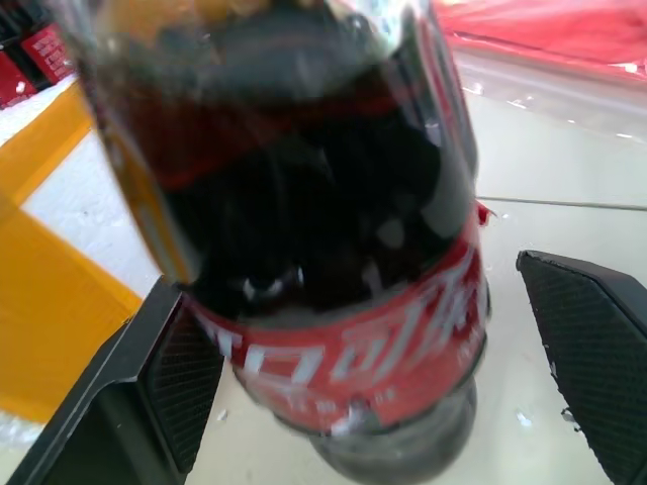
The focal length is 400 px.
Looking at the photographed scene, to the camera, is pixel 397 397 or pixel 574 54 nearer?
pixel 397 397

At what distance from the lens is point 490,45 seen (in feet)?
0.704

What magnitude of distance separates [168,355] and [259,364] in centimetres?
1.5

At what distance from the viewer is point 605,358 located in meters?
0.067

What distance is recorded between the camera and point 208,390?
7.4 centimetres

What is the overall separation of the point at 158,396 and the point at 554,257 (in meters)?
0.082

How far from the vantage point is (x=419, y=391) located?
0.231 feet

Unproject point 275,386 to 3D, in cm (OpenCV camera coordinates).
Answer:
(-0.7, 2.4, 6.7)

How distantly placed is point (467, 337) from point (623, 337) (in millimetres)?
24

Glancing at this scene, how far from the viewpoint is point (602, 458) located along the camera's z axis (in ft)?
0.224

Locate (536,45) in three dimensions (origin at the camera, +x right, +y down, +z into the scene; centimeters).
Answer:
(10.7, -9.7, 19.6)

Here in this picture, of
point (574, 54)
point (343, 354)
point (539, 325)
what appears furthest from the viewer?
point (574, 54)

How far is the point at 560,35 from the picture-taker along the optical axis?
0.185 metres

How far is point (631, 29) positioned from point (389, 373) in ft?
0.672

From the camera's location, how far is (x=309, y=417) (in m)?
0.071

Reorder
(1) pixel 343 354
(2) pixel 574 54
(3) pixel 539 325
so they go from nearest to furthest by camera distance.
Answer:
(1) pixel 343 354, (3) pixel 539 325, (2) pixel 574 54

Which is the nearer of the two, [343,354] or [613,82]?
[343,354]

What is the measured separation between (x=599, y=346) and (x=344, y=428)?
47 millimetres

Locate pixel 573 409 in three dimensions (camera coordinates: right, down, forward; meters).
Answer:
(0.049, 0.032, 0.076)

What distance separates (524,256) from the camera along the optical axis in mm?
94

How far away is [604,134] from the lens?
0.598 ft

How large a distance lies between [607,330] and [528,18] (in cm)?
19.5

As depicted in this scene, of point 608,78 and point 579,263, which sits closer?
point 579,263
